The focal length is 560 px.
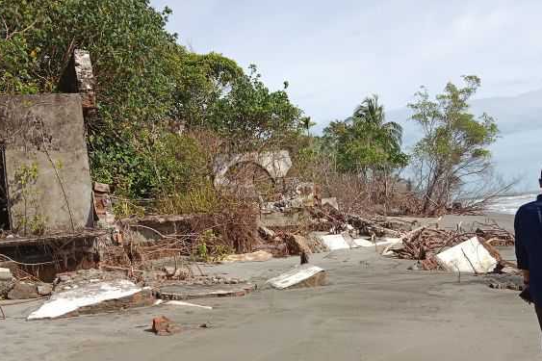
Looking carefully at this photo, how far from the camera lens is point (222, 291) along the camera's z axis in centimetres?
843

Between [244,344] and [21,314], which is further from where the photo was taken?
[21,314]

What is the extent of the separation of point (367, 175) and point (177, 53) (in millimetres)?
11229

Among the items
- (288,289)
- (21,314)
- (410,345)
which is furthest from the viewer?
(288,289)

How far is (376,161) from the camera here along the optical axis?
96.4ft

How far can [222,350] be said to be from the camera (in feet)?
17.0

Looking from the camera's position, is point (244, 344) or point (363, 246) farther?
point (363, 246)

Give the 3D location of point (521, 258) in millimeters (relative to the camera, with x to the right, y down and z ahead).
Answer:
(1869, 582, 4099)

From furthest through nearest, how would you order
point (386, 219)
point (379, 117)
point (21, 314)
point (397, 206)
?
1. point (379, 117)
2. point (397, 206)
3. point (386, 219)
4. point (21, 314)

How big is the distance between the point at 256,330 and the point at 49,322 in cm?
237

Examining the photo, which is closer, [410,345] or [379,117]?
[410,345]

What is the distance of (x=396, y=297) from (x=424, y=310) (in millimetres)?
899

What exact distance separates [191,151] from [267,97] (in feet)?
17.8

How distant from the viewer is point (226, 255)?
1322 cm

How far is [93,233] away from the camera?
10.4m

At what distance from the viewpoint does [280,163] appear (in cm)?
2067

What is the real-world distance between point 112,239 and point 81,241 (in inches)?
42.2

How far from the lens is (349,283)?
9.38 metres

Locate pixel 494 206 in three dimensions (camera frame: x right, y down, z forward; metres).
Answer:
(15.03, 1.75, 37.12)

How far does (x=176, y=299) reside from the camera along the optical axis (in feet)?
25.6

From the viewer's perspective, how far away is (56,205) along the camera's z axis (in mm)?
10550

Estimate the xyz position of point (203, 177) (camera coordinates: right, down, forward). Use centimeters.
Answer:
(-191, -8, 1612)

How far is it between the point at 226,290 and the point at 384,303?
243cm
